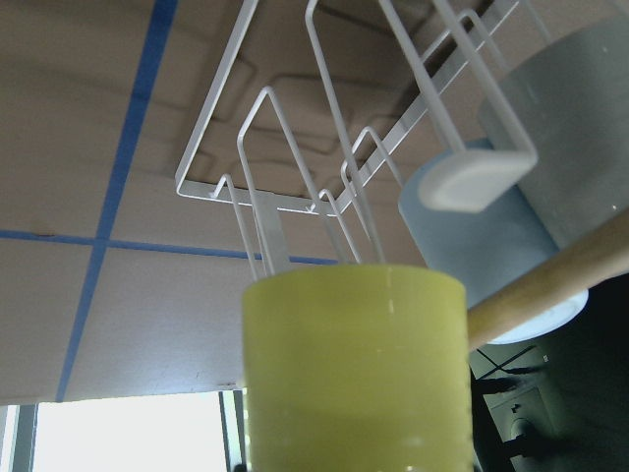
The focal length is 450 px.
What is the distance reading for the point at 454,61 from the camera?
267mm

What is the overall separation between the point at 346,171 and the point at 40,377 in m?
0.455

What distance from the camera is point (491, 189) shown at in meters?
0.109

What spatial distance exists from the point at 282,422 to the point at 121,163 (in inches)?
9.08

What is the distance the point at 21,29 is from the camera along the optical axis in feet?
0.681

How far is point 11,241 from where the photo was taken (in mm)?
327

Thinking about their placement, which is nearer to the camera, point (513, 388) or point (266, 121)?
point (266, 121)

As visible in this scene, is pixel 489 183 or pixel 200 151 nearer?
pixel 489 183

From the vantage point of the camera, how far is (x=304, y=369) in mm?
108

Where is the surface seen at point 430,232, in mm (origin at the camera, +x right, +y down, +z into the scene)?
(53, -1, 209)

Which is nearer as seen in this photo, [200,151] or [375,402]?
[375,402]

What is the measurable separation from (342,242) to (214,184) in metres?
0.149

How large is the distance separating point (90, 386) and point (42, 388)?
0.183ft

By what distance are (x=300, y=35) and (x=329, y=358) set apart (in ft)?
0.617

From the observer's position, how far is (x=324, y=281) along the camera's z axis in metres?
0.109

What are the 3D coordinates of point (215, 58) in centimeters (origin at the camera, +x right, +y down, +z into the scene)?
(-5.3, -9.4, 24.2)

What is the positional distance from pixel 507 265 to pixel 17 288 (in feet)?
1.250

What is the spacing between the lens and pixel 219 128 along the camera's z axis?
0.280m

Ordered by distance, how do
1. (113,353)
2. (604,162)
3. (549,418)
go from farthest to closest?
1. (549,418)
2. (113,353)
3. (604,162)

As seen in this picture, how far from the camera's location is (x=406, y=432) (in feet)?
0.346

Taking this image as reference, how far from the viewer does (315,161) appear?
32.4 cm

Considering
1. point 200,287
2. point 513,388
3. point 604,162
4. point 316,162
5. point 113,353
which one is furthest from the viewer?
point 513,388

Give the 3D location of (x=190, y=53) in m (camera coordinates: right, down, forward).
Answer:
(-0.065, -0.094, 0.236)
